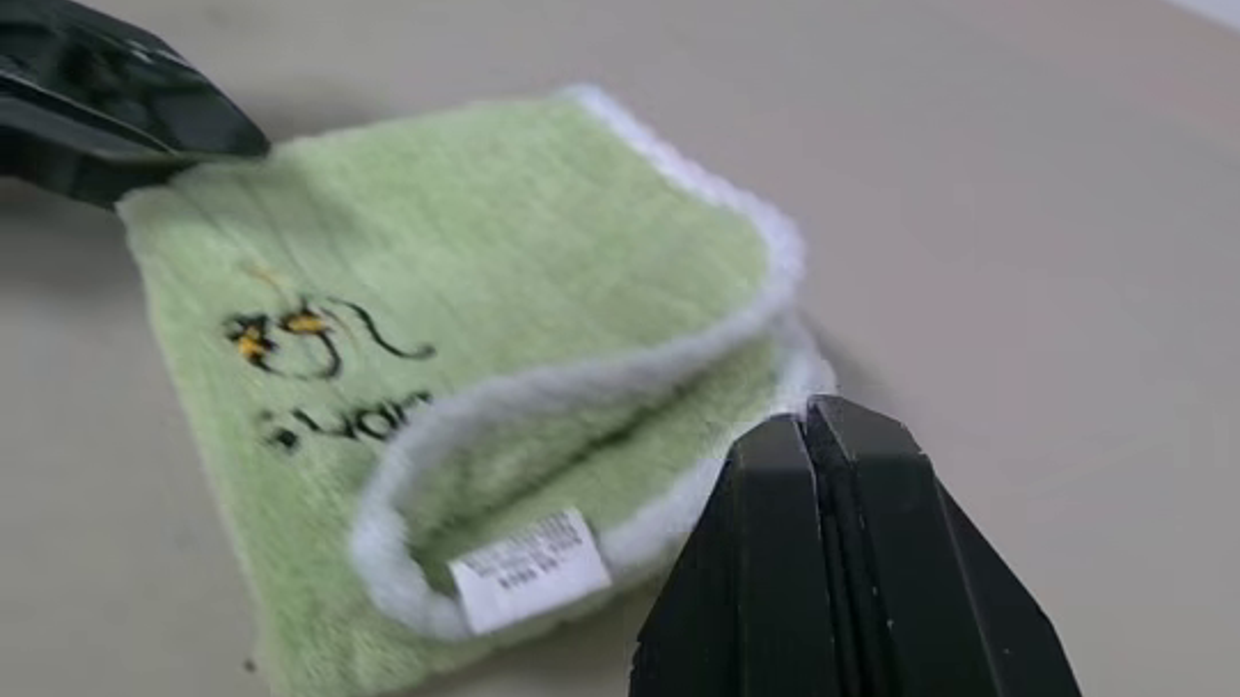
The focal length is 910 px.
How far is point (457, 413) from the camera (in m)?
0.173
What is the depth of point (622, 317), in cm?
20.8
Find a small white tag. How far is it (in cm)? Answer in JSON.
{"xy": [528, 572], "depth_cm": 15.7}
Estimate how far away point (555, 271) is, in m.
0.221
